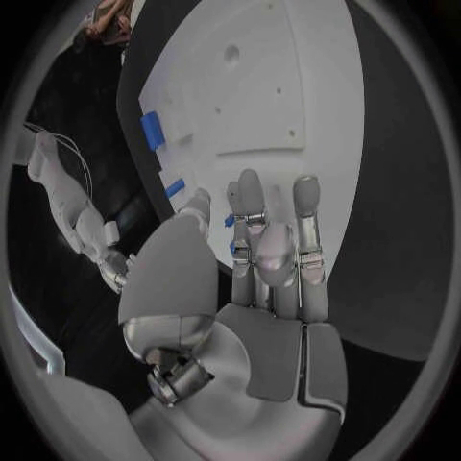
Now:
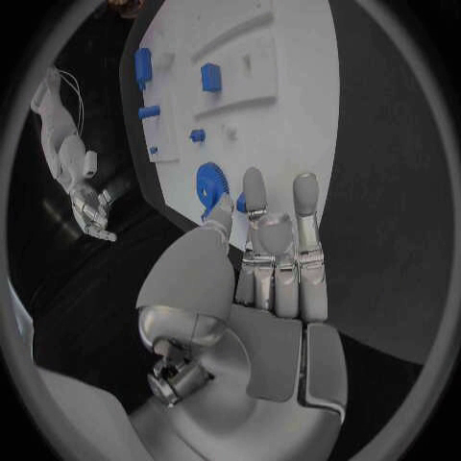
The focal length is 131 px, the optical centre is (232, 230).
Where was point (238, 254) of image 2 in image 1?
hidden
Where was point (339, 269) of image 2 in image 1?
[342, 308]
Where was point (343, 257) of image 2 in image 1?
[344, 302]
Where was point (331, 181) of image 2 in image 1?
[337, 265]
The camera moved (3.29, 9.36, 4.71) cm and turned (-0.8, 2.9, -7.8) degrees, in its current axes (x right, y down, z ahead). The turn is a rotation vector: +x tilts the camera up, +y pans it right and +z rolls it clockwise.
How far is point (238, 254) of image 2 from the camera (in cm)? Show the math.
Match in image 1: hidden, so can't triangulate
Estimated depth: about 23.0 cm
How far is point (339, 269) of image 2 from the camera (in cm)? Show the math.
Match in image 1: (342, 308)
Lens distortion: too large to triangulate
Estimated depth: about 13.2 cm
